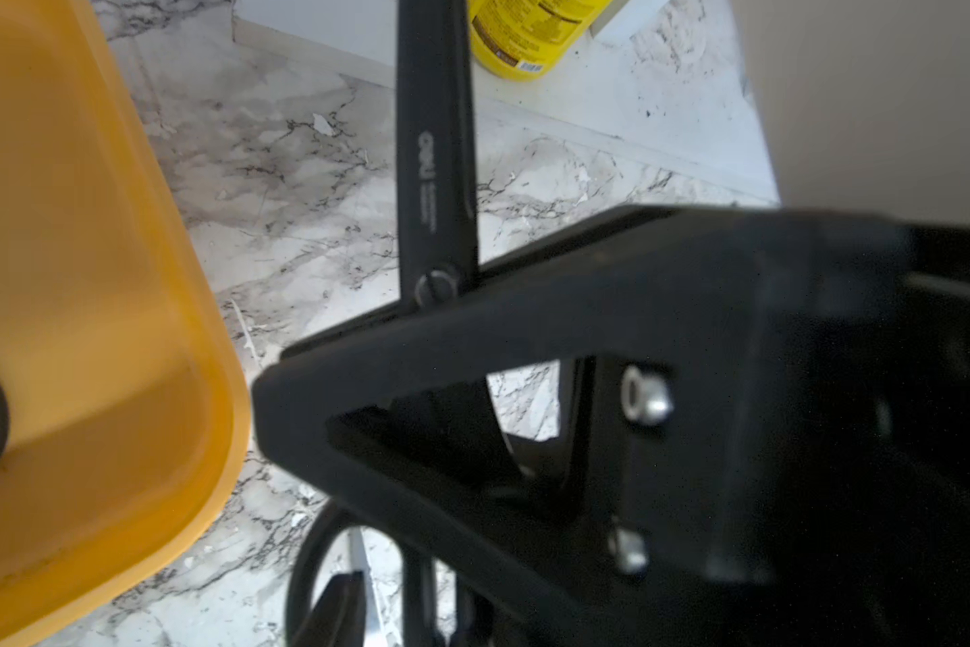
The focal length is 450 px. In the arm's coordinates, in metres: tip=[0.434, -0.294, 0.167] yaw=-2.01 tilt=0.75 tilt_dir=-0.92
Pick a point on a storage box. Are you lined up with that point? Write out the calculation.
Storage box: at (17, 136)
Where the gripper would land if lowered vertically: (424, 594)
Gap right in the picture: about -0.132 m
Gap up in the picture: about 0.150 m
Picture right, in the arm's axes = (cos(yaw), sin(yaw)) = (cos(-2.01), sin(-2.01)) = (-0.425, -0.905)
Picture up, in the arm's axes = (-sin(yaw), cos(yaw)) = (0.905, -0.425)
Move = gap right * picture right + gap up * picture up = -0.132 * (-0.425, -0.905) + 0.150 * (0.905, -0.425) = (0.192, 0.056) m
New position = tip + move = (0.434, -0.294) + (0.192, 0.056) = (0.626, -0.238) m
Length of the move = sqrt(0.192^2 + 0.056^2) = 0.200 m
Lined up (within 0.02 m)? 0.200 >= 0.02, so no
